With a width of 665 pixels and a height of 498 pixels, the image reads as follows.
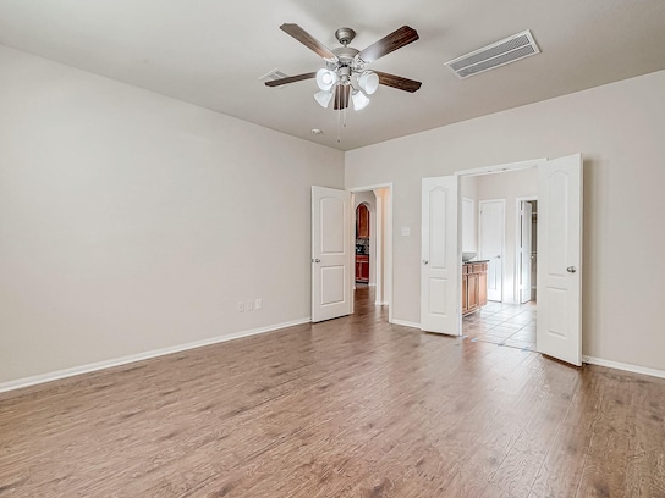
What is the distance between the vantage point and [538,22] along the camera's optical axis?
255cm

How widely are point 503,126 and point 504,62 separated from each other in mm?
1360

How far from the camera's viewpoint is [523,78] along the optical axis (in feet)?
11.2

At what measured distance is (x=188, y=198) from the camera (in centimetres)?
399

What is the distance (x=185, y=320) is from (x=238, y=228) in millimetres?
1330

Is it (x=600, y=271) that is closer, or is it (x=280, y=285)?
(x=600, y=271)

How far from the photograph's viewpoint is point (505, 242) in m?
7.16

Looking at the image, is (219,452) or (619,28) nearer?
(219,452)

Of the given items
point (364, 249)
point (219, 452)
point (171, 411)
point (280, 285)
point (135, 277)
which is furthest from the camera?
point (364, 249)

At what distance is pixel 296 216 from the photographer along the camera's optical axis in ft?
17.1

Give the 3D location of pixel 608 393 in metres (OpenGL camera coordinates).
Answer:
(2.29, -1.20, -2.90)

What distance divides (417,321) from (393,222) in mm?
1557

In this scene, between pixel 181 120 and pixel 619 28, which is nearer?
pixel 619 28

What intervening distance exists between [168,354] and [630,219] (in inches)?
198

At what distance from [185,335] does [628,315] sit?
472 cm

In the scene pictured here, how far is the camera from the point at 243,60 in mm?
3007

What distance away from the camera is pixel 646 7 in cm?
240

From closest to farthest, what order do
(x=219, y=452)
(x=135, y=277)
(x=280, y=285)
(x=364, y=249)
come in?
(x=219, y=452) < (x=135, y=277) < (x=280, y=285) < (x=364, y=249)

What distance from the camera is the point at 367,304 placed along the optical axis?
700 centimetres

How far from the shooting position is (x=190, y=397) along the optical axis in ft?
9.03

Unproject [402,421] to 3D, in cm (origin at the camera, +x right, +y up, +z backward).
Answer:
(49, -122, -241)

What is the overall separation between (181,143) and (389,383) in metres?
3.45

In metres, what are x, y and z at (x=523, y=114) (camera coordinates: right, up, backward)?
(2.27, 1.61, -4.13)
